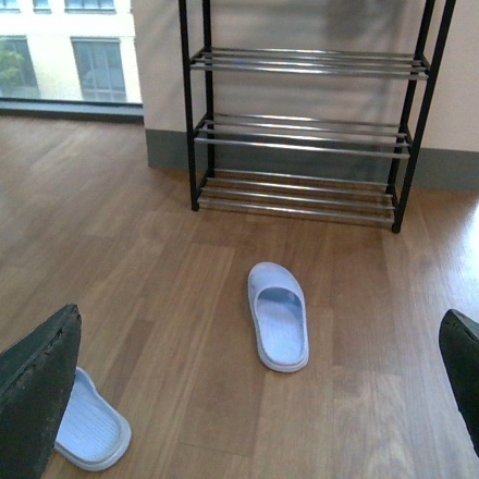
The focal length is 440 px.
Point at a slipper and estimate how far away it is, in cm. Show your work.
Pixel: (279, 317)
Edges: (253, 321), (306, 313)
Apparent size = sqrt((306 - 253)**2 + (321 - 313)**2) = 54 px
True size ~ 10.1 cm
Depth = focal length * true size / apparent size = 440 * 10.1 / 54 = 82.3 cm
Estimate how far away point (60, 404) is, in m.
0.088
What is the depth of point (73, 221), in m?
1.113
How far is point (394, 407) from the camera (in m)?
0.676
